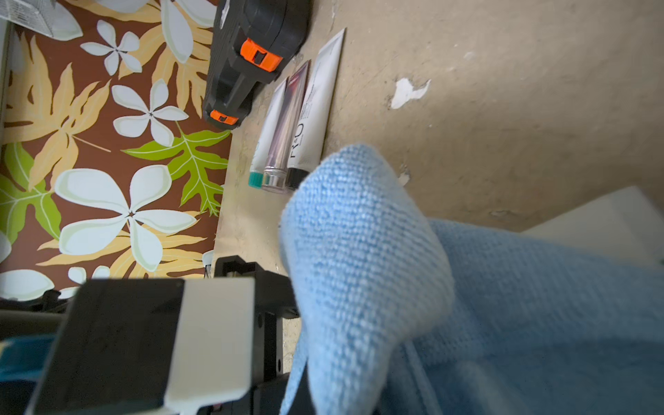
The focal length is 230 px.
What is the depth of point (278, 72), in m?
0.374
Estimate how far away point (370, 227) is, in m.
0.062
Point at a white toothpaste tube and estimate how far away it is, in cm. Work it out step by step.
Position in the image: (257, 167)
Opposite edges: (253, 186), (279, 85)
Span in the image = √((279 - 253)² + (186 - 85)²) = 104 px
True span ≈ 15.7 cm
Distance = focal length × true span / span in the image = 230 × 15.7 / 104 = 34.7 cm
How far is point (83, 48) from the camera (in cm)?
48.2
